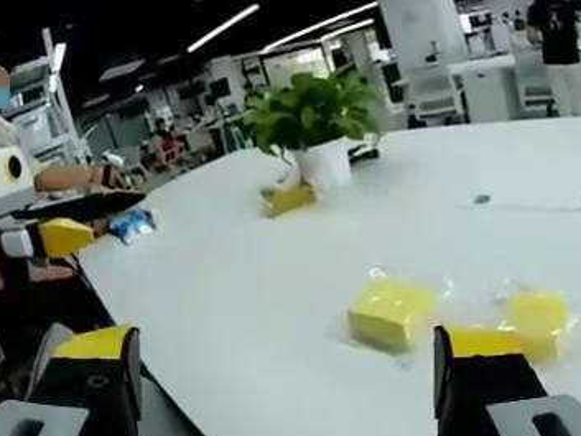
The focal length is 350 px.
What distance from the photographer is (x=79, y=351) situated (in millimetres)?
88

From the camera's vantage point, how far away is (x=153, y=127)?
5.783 metres

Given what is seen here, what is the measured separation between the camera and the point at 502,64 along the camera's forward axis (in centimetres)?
255.2

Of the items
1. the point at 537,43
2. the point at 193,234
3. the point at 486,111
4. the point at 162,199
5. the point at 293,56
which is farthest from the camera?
the point at 293,56

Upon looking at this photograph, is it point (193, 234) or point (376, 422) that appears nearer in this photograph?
point (376, 422)

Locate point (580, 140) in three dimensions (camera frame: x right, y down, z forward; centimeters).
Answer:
(75.3, -17.2, 65.1)

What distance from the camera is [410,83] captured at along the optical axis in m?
3.402

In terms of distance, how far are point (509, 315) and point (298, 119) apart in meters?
0.692

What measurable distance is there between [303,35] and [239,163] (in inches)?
178.27

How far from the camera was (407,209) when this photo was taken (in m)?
0.686

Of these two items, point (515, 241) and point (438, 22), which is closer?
point (515, 241)

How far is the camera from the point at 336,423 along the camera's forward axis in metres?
0.305

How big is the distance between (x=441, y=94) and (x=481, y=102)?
0.461 meters

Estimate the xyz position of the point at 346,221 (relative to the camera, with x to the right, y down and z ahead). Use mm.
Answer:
(119, 8, 736)

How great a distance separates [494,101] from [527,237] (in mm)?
2925

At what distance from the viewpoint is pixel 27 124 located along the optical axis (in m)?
1.820

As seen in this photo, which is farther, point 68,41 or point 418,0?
point 418,0

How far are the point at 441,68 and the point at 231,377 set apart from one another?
3.560m

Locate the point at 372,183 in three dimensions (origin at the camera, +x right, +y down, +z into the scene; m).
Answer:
(0.215, -0.088, 0.889)

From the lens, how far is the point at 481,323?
0.352m

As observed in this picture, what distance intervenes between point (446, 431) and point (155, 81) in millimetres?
6649

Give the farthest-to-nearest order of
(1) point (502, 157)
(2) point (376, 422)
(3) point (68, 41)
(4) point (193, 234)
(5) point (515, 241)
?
1. (3) point (68, 41)
2. (4) point (193, 234)
3. (1) point (502, 157)
4. (5) point (515, 241)
5. (2) point (376, 422)

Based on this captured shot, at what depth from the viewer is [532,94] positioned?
8.140 ft
